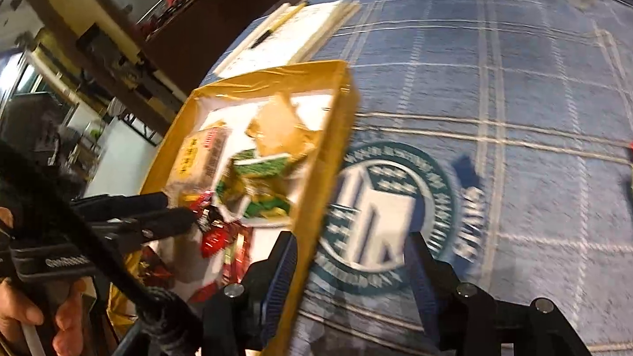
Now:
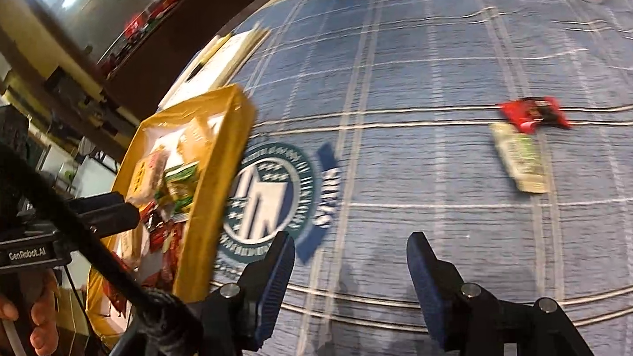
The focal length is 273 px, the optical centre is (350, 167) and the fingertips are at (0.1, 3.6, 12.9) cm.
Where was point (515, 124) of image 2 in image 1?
out of view
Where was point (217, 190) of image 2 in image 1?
[317, 195]
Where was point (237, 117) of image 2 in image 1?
[345, 103]
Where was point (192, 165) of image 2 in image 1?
[280, 157]
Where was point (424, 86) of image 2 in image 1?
[560, 107]
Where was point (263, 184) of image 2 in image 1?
[379, 194]
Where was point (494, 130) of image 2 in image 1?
[631, 171]
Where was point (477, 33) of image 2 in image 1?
[595, 58]
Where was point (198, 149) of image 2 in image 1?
[285, 136]
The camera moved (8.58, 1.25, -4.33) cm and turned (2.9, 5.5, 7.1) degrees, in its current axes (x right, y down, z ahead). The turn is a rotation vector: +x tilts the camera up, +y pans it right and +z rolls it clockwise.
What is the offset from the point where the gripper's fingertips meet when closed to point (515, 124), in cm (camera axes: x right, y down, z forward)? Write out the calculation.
Match in image 1: out of view, so can't triangulate
Depth by eye ≈ 17.7 cm
Right of the camera ≈ 12.5 cm
Down from the camera ≈ -3.2 cm
Offset = (right, down, depth) - fingertips = (12.5, -3.2, 17.7) - (0.1, 3.6, 12.9) = (12.4, -6.8, 4.8) cm
Is that point where the fingertips would close? no
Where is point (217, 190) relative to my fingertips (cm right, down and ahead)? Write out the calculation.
Match in image 1: (317, 195)
Lens distortion: too large to triangulate
Depth by eye ≈ 22.9 cm
Right of the camera ≈ -12.2 cm
Down from the camera ≈ 2.1 cm
Offset = (right, down, depth) - fingertips = (-12.2, 2.1, 22.9) - (0.1, 3.6, 12.9) = (-12.3, -1.5, 10.0) cm
Is that point where the fingertips would close? no
